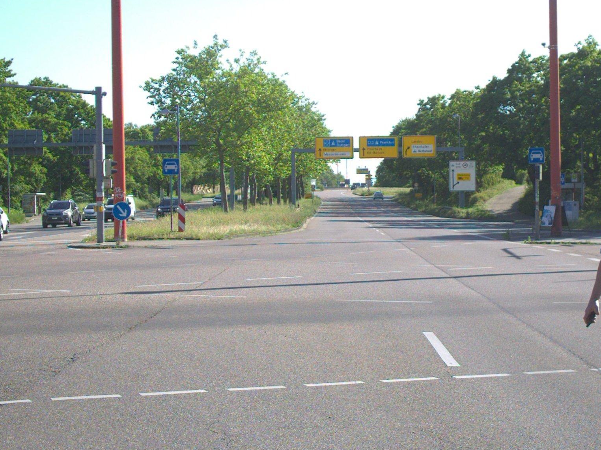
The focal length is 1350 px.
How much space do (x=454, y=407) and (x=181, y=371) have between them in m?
2.97

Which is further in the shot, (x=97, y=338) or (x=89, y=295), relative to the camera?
(x=89, y=295)

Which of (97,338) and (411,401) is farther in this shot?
(97,338)

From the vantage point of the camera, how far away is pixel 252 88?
79873 mm

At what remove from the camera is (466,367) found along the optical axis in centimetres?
1262

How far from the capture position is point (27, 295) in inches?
841

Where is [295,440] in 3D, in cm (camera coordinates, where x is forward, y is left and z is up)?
(887, 3, -141)

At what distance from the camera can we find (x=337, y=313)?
18.3 meters

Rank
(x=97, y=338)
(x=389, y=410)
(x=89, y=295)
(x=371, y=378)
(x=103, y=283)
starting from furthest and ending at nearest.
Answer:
(x=103, y=283)
(x=89, y=295)
(x=97, y=338)
(x=371, y=378)
(x=389, y=410)

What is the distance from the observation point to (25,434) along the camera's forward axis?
905 centimetres

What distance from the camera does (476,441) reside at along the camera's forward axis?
8.84m

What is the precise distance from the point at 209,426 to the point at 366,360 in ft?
12.3

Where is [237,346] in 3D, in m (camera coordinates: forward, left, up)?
(14.11, 0.66, -1.26)

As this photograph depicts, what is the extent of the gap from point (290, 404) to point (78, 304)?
31.0 ft

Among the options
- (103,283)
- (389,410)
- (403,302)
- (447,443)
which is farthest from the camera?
(103,283)

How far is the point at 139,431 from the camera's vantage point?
9.23 m

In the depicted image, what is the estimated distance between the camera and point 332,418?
9.73 m

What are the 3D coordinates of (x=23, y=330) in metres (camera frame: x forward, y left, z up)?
(15.79, 3.23, -1.23)

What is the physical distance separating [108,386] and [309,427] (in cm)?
260

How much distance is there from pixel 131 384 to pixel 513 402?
3.17 metres

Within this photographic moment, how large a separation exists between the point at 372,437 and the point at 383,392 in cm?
217

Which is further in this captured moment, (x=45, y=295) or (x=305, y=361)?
(x=45, y=295)

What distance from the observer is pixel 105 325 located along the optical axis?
54.1 feet
